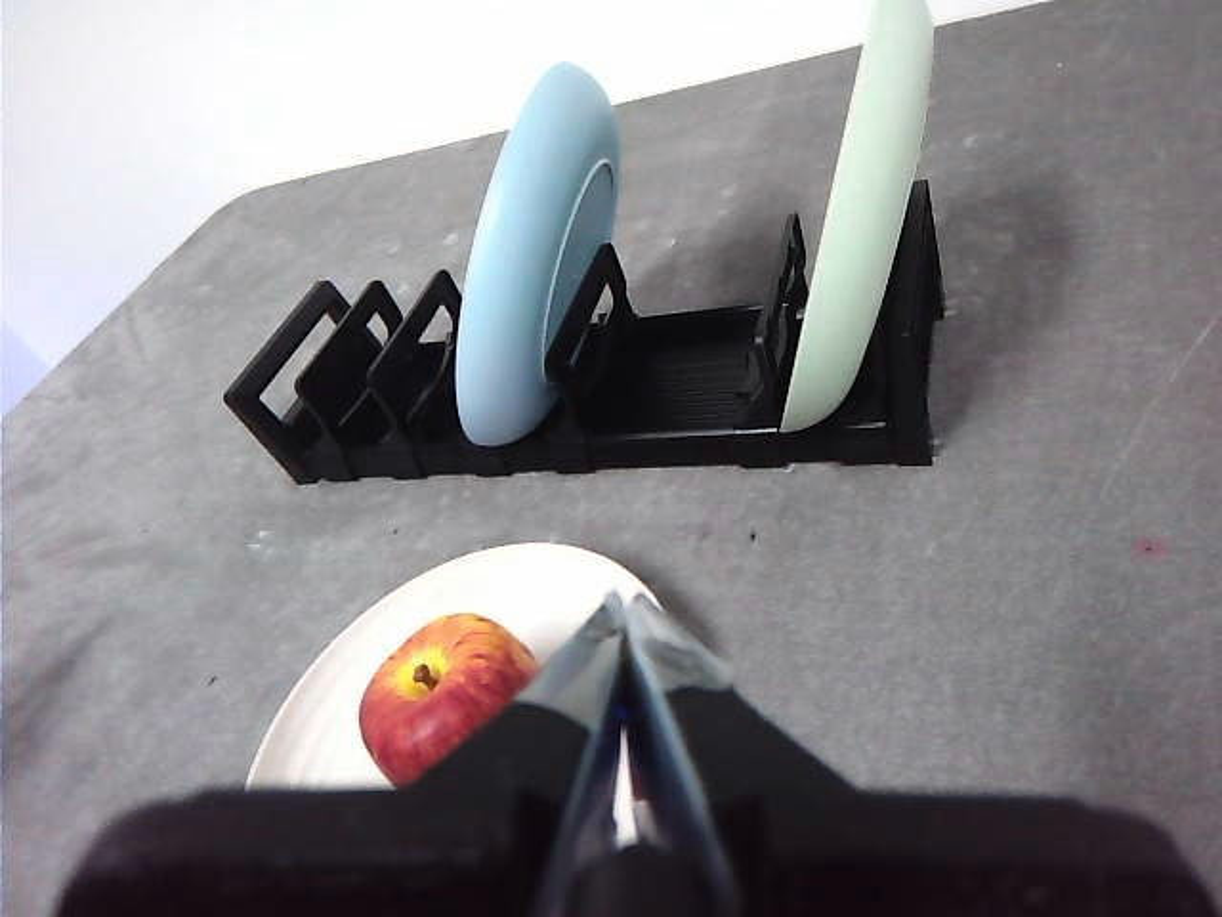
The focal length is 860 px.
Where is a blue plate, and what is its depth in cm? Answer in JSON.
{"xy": [533, 247], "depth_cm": 36.8}
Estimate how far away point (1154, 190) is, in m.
0.472
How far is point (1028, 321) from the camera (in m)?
0.437
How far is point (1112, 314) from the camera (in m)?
0.421
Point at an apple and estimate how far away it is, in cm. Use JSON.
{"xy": [442, 692], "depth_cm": 31.4}
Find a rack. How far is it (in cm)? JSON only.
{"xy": [632, 390], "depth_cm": 50.6}
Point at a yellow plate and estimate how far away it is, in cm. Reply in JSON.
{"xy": [338, 682], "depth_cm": 40.7}
